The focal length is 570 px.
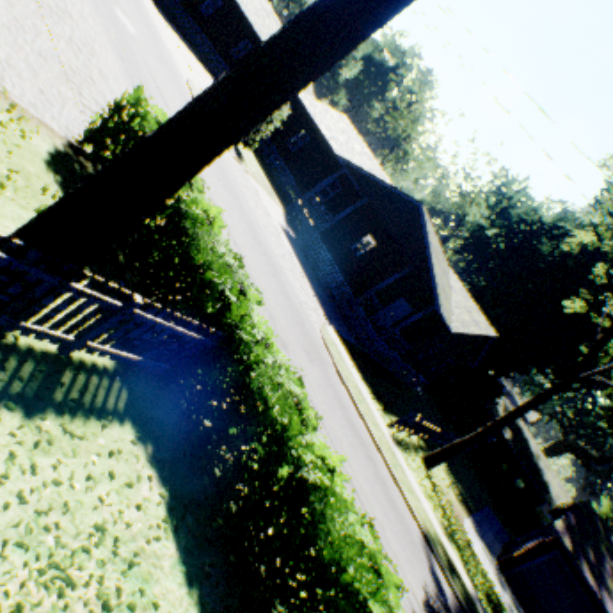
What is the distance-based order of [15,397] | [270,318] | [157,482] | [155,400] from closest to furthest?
[15,397]
[157,482]
[155,400]
[270,318]

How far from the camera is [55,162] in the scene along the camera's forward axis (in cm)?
993

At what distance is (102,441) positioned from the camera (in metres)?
6.68

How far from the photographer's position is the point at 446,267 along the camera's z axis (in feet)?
126

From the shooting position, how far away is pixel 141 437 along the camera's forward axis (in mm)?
7570

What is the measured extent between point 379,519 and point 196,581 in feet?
31.9

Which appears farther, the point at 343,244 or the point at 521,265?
the point at 521,265

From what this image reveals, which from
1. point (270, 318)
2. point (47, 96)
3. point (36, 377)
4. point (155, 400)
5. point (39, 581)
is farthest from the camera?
point (270, 318)

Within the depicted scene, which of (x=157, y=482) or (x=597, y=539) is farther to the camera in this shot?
(x=597, y=539)

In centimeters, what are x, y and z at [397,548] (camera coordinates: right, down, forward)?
(236, 658, 1578)

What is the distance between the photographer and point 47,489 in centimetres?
544

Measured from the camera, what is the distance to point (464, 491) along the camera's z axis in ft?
119

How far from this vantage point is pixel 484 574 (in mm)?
25046

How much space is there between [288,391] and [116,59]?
14.5m

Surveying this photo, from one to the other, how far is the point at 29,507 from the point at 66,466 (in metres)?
0.78

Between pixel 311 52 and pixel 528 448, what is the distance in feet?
209

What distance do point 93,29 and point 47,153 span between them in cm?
1033

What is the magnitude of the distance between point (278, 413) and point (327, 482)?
3.87 ft

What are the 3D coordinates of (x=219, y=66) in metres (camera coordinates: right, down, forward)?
(-7.48, -19.92, 46.81)

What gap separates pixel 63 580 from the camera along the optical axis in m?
5.08

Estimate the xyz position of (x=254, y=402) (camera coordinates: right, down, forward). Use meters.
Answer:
(-0.81, 1.43, 8.40)

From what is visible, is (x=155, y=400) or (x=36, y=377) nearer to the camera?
(x=36, y=377)

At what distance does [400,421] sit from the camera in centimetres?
2510
